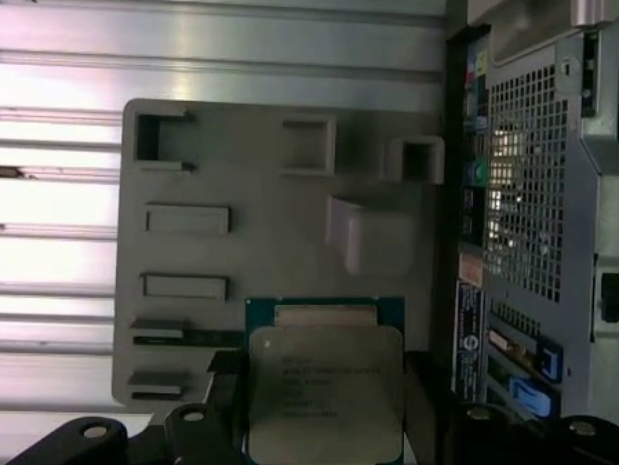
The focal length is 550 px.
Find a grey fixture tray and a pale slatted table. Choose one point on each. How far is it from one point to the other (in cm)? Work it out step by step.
Grey fixture tray: pixel (266, 184), depth ≈ 37.0 cm
Pale slatted table: pixel (199, 3), depth ≈ 37.5 cm
Difference across the image ≈ 13.3 cm
Depth difference = 37.5 − 37.0 = 0.5 cm
Distance = √(difference across the image² + depth difference²) = √(13.3² + 0.5²) = 13.3 cm
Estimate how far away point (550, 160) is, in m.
0.255
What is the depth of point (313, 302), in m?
0.152
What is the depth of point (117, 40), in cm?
37.2
